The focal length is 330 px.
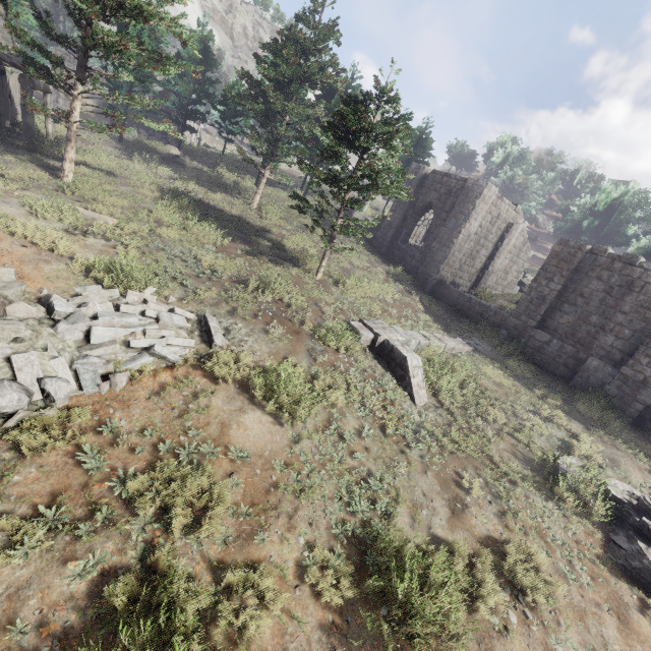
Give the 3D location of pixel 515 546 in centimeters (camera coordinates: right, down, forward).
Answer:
(373, 435, 639)

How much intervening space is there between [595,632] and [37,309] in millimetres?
11677

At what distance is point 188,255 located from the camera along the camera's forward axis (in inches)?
452

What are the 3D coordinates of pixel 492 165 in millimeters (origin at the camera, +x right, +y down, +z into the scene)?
(37109, -35530, 72188)

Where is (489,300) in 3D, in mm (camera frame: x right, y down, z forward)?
(11513, -1747, 22812)

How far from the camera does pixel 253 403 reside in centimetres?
694

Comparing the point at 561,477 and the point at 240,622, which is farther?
the point at 561,477

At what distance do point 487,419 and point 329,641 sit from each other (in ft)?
26.0

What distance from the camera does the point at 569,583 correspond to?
20.6 feet

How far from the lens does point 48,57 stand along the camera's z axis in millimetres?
10836

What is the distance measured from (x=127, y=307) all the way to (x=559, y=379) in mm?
17246

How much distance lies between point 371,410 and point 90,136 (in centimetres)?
2797

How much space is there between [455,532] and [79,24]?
65.5 ft

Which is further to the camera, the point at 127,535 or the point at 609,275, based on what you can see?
the point at 609,275

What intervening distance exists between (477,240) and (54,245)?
835 inches

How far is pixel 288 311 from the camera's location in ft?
34.6

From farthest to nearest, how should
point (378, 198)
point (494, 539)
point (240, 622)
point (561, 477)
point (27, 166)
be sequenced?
1. point (378, 198)
2. point (27, 166)
3. point (561, 477)
4. point (494, 539)
5. point (240, 622)

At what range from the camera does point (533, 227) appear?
255 ft

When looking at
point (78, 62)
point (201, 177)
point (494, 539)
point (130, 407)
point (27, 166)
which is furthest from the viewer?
point (201, 177)

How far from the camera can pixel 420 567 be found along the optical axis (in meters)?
5.63

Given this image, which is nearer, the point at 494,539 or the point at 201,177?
the point at 494,539

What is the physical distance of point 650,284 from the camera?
517 inches

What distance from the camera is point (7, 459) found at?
453cm
